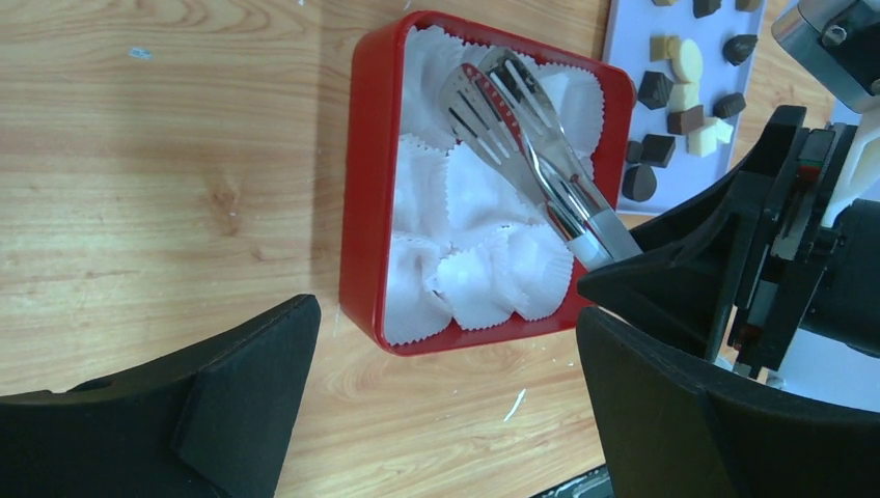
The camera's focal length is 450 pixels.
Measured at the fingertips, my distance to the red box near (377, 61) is 14.4 cm.
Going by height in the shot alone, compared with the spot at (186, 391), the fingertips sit higher.
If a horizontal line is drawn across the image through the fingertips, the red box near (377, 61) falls above it.
